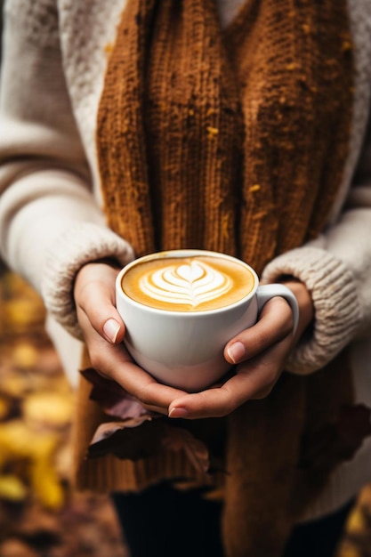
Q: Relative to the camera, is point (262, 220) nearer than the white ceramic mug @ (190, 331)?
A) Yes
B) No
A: B)
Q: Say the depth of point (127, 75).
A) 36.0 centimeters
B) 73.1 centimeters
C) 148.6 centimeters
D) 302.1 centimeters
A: B)
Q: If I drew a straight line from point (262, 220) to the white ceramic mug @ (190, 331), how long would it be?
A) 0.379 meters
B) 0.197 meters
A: B)
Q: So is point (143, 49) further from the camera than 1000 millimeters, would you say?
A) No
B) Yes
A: A)
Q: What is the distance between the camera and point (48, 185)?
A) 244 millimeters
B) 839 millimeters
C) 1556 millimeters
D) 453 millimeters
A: B)
